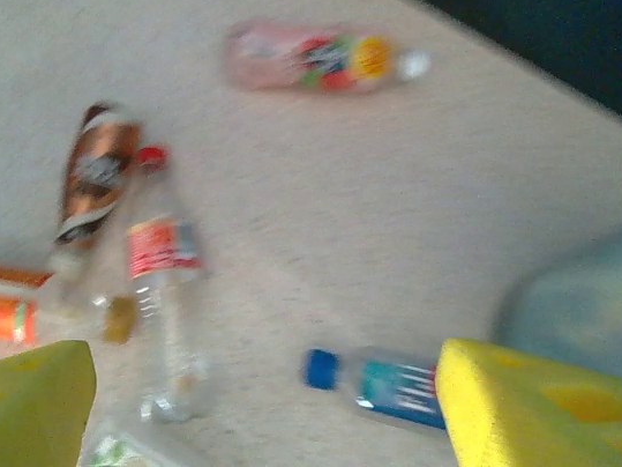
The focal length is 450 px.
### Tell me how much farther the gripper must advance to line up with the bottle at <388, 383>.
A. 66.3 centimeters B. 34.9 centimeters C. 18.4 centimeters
C.

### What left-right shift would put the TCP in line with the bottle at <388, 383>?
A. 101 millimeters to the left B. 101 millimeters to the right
B.

